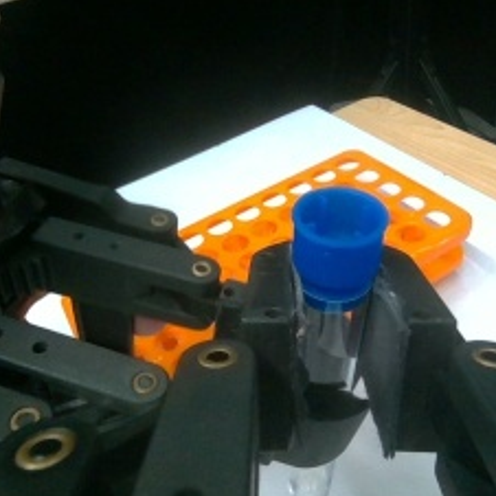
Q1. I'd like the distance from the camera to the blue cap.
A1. 0.072 m

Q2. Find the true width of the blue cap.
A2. 0.013 m

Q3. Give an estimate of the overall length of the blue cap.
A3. 0.018 m

